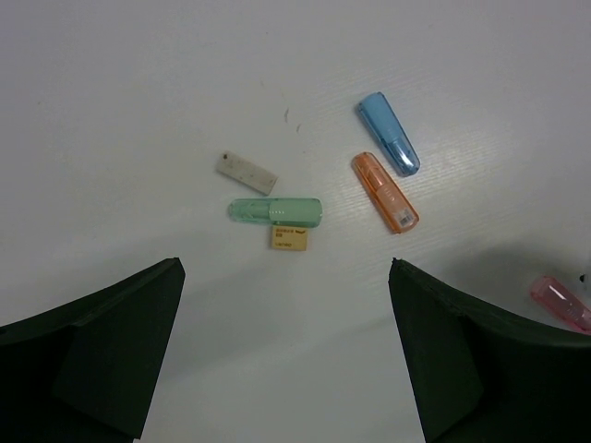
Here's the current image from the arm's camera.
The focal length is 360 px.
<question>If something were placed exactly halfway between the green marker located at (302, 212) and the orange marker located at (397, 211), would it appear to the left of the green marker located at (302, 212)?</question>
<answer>no</answer>
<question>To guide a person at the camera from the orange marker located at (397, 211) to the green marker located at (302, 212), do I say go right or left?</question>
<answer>left</answer>
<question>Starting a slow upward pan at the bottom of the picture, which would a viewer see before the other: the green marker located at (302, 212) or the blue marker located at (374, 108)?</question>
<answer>the green marker</answer>
